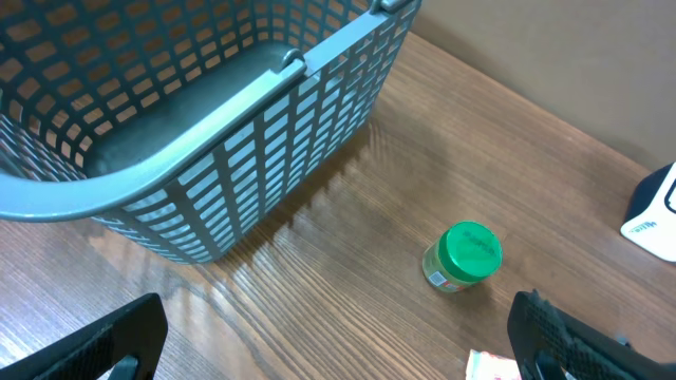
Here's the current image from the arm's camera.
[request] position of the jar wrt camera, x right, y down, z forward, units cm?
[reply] (13.6, 7.4, 37.4)
